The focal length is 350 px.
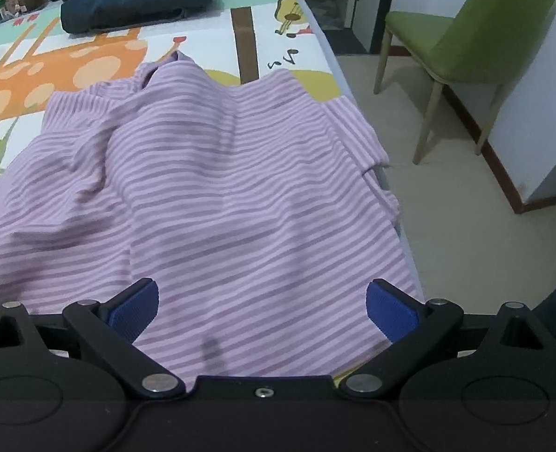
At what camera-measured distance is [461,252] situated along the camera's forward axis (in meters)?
1.18

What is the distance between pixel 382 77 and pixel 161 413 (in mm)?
1759

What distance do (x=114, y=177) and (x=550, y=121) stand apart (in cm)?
136.3

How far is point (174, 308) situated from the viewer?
234 mm

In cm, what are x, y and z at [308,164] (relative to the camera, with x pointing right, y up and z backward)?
(2.7, 5.5, -30.3)

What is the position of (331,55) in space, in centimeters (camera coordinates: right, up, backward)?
(7.8, 23.9, -44.3)

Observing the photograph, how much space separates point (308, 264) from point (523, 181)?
1380 mm

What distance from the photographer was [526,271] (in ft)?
3.73

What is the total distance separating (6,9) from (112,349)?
1.02 metres

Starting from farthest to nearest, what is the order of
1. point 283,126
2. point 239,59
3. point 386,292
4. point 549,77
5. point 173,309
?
point 549,77, point 239,59, point 283,126, point 173,309, point 386,292

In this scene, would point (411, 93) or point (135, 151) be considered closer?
point (135, 151)

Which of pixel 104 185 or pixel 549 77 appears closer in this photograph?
pixel 104 185

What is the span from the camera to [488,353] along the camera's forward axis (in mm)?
61

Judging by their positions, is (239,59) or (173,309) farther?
(239,59)

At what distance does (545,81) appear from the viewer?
899 millimetres

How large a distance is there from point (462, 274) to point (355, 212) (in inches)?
41.68

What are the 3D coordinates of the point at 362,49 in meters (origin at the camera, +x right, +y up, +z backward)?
(0.512, 1.040, -1.835)

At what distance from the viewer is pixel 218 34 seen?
1.520ft

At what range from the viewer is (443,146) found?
4.754 feet

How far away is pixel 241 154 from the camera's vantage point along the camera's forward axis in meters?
0.31

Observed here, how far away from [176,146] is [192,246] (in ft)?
0.28

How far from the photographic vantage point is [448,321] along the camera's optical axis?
8.1 centimetres

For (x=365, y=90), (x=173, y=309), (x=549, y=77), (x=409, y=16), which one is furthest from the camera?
(x=365, y=90)
